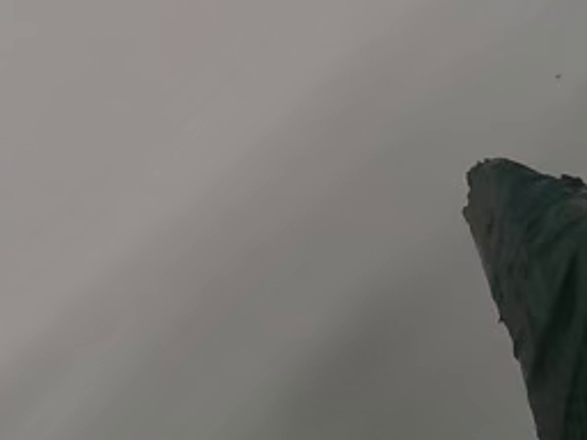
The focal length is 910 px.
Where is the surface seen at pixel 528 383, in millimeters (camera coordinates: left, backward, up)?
(-23, -96, -16)

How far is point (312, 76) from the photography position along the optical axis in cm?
18.8

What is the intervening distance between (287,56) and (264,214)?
3.6 centimetres

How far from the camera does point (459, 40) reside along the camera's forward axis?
0.19m

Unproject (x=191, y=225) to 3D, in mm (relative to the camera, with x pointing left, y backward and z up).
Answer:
(20, -178, -1)

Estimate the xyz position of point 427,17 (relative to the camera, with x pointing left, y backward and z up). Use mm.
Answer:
(-27, -190, 42)

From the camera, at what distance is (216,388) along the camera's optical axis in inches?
6.20

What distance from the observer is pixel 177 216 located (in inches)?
7.07

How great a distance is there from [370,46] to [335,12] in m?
0.01

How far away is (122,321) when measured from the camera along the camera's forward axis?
170mm

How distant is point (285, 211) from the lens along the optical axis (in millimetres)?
176

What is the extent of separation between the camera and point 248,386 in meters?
0.16

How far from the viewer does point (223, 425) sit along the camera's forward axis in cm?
15.2

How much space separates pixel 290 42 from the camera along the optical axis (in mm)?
191
